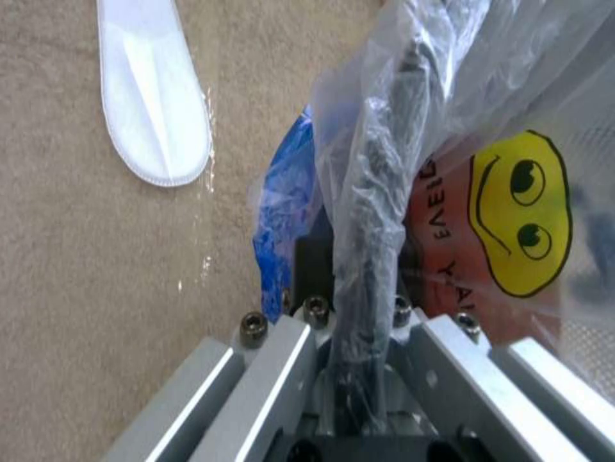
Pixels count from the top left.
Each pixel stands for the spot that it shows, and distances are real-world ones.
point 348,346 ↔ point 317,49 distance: 51.9 centimetres.
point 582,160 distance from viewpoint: 16.1 centimetres.
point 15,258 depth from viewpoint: 26.2 centimetres.
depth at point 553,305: 19.1 centimetres.
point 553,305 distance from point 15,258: 40.3 centimetres.
